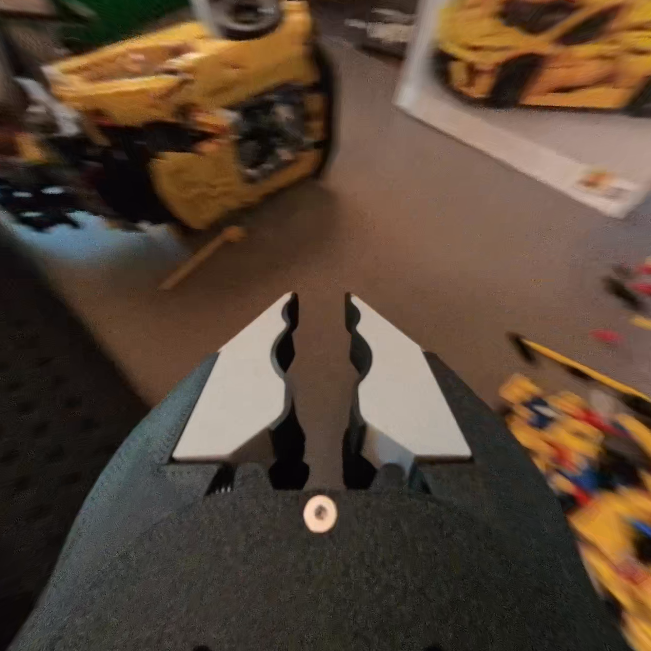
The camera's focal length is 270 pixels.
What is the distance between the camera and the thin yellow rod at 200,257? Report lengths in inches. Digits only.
10.1

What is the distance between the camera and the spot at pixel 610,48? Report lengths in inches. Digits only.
8.7

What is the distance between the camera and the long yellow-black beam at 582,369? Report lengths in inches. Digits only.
8.2

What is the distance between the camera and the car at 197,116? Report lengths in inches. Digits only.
7.4

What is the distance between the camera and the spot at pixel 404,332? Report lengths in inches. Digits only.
9.0

